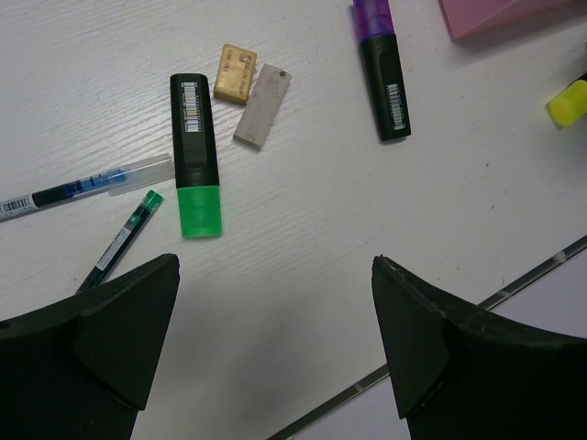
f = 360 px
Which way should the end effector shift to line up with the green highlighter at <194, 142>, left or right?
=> Left
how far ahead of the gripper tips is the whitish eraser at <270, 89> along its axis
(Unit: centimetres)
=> ~13.9 centimetres
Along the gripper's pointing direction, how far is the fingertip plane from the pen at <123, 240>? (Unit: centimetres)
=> ~5.3 centimetres
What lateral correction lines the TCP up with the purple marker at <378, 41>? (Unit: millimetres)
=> 69 millimetres to the right
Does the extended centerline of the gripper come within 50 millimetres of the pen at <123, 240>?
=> No
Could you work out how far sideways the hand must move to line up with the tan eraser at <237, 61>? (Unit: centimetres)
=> 2.8 centimetres to the left
